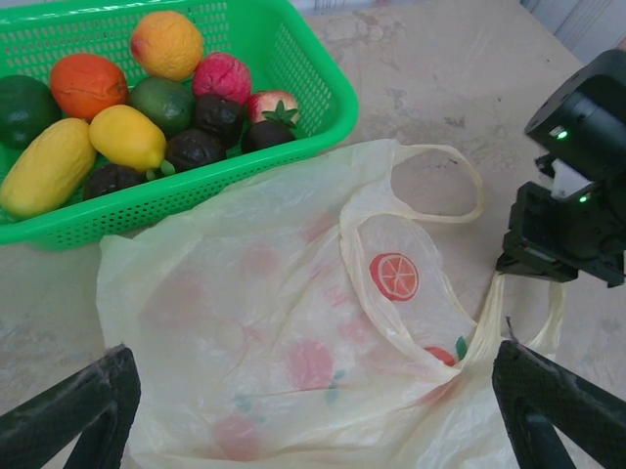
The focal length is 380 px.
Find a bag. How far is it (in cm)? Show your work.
Position in the image: (294, 324)
Edge pixels: (101, 326), (501, 299)
Size in pixels = sqrt((501 - 101)^2 + (326 - 299)^2) = 401 px
Physical size ≈ 39.2 cm
Depth = focal length * physical size / size in pixels = 380 * 39.2 / 401 = 37.1 cm
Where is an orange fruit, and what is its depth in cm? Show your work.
Position in the image: (88, 83)
Edge pixels: (56, 100), (119, 67)
Size in pixels = sqrt((119 - 56)^2 + (100 - 67)^2) = 71 px
Physical size ≈ 7.2 cm
Depth = focal length * physical size / size in pixels = 380 * 7.2 / 71 = 38.5 cm
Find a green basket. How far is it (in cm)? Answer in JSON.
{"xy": [264, 33], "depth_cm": 48.0}
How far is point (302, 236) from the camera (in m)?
0.410
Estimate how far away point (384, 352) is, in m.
0.364
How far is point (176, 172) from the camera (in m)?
0.378
